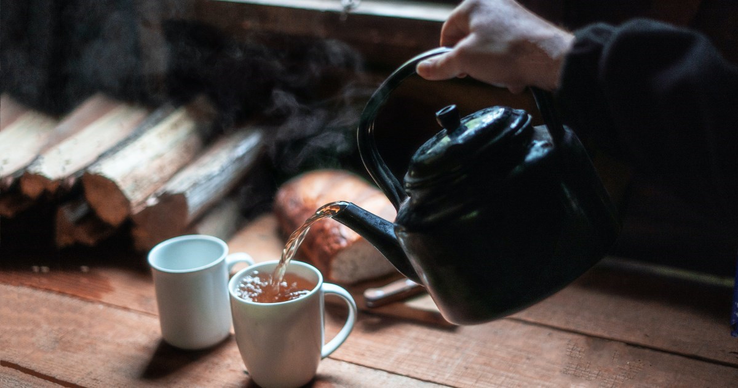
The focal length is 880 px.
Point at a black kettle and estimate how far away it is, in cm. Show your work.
Location: (488, 207)
Endpoints: (366, 167), (612, 242)
Apparent span = √((612 − 366)² + (242 − 167)²) = 257 px
Real span ≈ 21.1 cm
Distance from the camera = focal length × real span / apparent span = 880 × 21.1 / 257 = 72.2 cm
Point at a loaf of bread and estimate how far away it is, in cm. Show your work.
Location: (328, 232)
Endpoints: (299, 176), (372, 278)
Apparent span = √((372 − 299)² + (278 − 176)²) = 125 px
Real span ≈ 16.2 cm
Distance from the camera = focal length × real span / apparent span = 880 × 16.2 / 125 = 114.0 cm
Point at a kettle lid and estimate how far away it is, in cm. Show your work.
Location: (466, 141)
Endpoints: (407, 170), (525, 112)
Apparent span = √((525 − 407)² + (170 − 112)²) = 131 px
Real span ≈ 10.9 cm
Distance from the camera = focal length × real span / apparent span = 880 × 10.9 / 131 = 73.2 cm
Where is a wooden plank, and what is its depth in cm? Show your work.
Location: (80, 150)
Endpoints: (23, 191), (142, 107)
Apparent span = √((142 − 23)² + (191 − 107)²) = 146 px
Real span ≈ 19.7 cm
Distance from the camera = focal length × real span / apparent span = 880 × 19.7 / 146 = 118.7 cm
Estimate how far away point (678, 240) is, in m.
1.135
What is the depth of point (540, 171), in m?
0.716
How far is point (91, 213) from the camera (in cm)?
117.8
